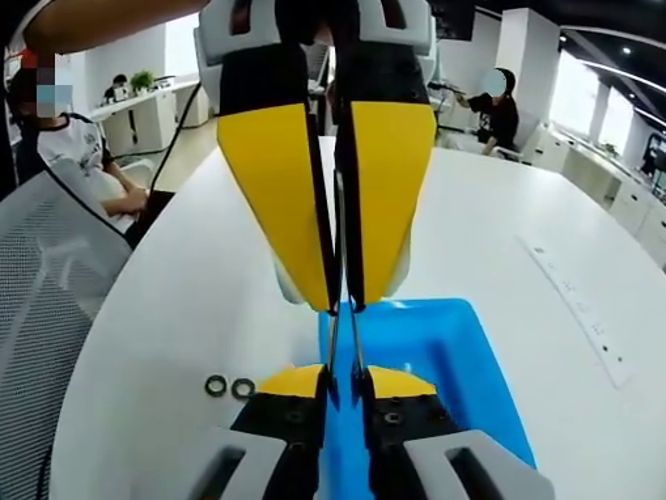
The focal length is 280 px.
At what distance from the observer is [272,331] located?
0.234 meters

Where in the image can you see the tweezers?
(356,344)

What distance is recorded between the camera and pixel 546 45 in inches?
88.91

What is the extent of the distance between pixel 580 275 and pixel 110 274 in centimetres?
67.3

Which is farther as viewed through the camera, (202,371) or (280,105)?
(202,371)

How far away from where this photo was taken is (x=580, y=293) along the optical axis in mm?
279

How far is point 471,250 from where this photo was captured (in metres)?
0.346

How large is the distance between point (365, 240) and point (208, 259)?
11.12 inches

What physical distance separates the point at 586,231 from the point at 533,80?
402.7cm

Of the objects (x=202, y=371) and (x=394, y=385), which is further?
(x=202, y=371)

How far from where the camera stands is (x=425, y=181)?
515mm

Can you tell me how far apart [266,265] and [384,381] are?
23.2 centimetres

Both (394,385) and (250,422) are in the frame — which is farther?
(394,385)

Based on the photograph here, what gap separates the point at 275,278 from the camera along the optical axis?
0.286 metres

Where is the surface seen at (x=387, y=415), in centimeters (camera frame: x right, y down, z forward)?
(1.6, 5.0, 7.2)

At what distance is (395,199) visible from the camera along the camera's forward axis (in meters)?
0.061

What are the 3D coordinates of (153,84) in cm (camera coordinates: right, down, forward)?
(-249.4, -221.7, 268.1)

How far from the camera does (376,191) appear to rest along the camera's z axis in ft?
0.199
